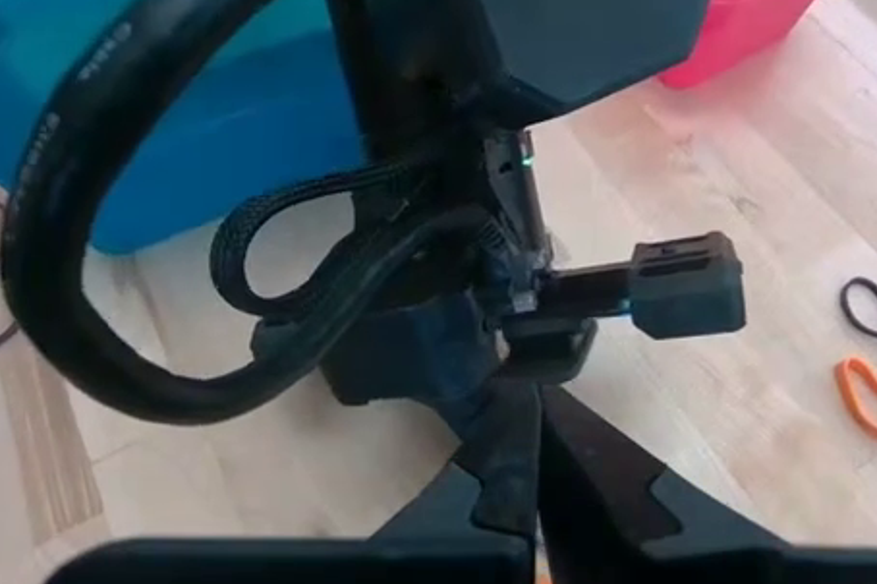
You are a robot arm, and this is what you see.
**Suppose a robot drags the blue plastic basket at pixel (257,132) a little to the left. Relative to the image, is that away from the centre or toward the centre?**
away from the centre

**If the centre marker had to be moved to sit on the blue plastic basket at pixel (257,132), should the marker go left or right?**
left

